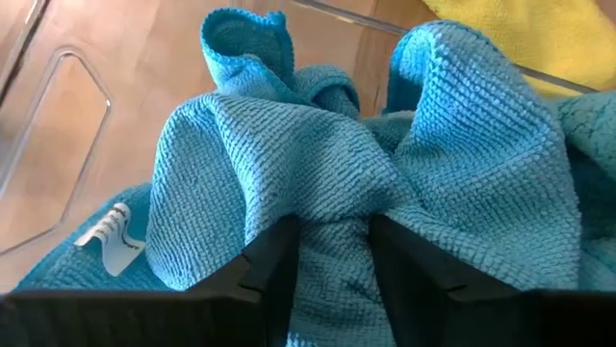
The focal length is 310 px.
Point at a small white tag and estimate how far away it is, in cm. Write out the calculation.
Location: (122, 247)
Endpoints: (98, 222), (132, 259)
Apparent size = √((132 − 98)² + (259 − 222)²) = 50 px
True size ≈ 2.0 cm
Depth = focal length × true size / apparent size = 310 × 2.0 / 50 = 12.4 cm
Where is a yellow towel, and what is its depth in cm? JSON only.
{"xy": [552, 34], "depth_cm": 16.7}
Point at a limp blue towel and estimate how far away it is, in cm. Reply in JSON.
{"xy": [484, 168], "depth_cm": 9.4}
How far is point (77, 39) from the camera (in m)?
0.212
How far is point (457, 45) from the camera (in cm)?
9.1
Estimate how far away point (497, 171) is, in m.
0.092
